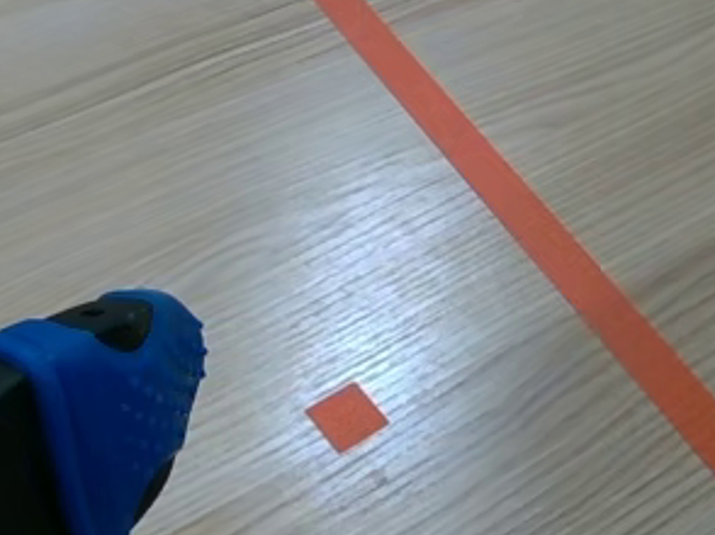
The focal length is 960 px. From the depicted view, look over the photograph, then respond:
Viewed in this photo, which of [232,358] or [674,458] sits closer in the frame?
[674,458]

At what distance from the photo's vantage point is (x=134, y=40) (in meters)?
0.423

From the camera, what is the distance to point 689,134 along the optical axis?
39.3 centimetres

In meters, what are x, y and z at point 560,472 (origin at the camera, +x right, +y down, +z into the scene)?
(0.066, 0.067, 0.306)

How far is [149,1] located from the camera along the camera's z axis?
43.7cm

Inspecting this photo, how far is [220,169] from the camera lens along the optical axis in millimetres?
381

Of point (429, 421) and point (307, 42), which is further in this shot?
point (307, 42)

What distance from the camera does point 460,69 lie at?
0.414 meters

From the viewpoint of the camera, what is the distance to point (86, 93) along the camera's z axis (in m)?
0.404

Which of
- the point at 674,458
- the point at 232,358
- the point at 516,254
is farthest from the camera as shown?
the point at 516,254

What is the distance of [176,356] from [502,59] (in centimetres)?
33.3

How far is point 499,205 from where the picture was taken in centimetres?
37.0

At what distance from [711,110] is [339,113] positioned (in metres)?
0.160

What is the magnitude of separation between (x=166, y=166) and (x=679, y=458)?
220 millimetres

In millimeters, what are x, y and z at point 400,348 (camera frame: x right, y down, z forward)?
(15, 28, 333)

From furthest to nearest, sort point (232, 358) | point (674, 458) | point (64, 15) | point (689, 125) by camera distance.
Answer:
point (64, 15) > point (689, 125) > point (232, 358) > point (674, 458)

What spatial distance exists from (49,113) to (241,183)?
0.284 feet

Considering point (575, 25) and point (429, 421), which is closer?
point (429, 421)

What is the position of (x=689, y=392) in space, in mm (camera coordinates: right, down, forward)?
(115, 44, 322)

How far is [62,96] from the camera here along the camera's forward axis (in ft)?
1.323

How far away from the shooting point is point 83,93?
0.404 m

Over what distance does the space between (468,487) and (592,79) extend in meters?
0.199

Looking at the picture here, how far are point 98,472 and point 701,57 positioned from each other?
387mm
